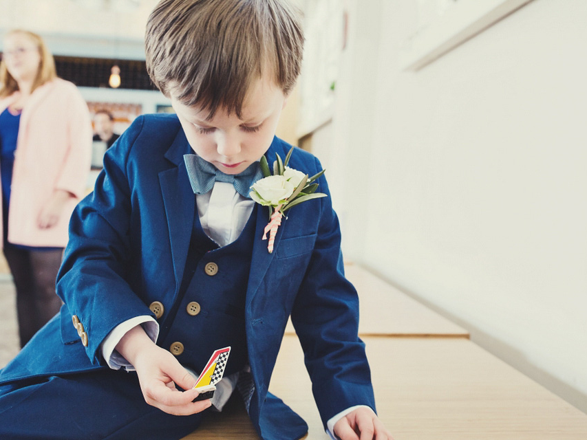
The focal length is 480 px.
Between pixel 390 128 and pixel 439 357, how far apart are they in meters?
1.23

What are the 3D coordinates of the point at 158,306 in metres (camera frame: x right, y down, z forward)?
(-0.21, 0.13, 0.73)

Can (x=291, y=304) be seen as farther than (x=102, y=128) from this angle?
No

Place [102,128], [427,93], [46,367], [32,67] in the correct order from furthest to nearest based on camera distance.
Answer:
[102,128], [32,67], [427,93], [46,367]

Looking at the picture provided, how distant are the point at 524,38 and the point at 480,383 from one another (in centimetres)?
79

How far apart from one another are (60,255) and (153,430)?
1.64 meters

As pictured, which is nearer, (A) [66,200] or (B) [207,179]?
(B) [207,179]

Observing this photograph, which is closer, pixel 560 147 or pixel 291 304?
pixel 291 304

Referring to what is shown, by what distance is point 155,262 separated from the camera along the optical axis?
2.39ft

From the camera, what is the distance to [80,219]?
2.55ft

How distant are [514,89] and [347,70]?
137 centimetres

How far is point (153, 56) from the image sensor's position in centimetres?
69

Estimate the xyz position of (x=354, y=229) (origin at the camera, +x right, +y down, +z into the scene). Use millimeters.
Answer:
(310, 47, 2420)

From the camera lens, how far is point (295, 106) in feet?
14.9

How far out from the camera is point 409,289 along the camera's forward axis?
71.1 inches

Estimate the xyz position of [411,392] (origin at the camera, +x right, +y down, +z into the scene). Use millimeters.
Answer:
(228, 334, 925)

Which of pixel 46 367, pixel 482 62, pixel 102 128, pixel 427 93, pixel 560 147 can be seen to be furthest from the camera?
pixel 102 128

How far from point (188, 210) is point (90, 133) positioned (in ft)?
5.53

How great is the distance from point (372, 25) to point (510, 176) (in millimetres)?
1473

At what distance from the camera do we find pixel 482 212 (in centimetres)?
128

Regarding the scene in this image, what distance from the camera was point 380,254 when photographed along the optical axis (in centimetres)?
217

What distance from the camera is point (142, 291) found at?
757 mm

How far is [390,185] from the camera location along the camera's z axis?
6.77 feet
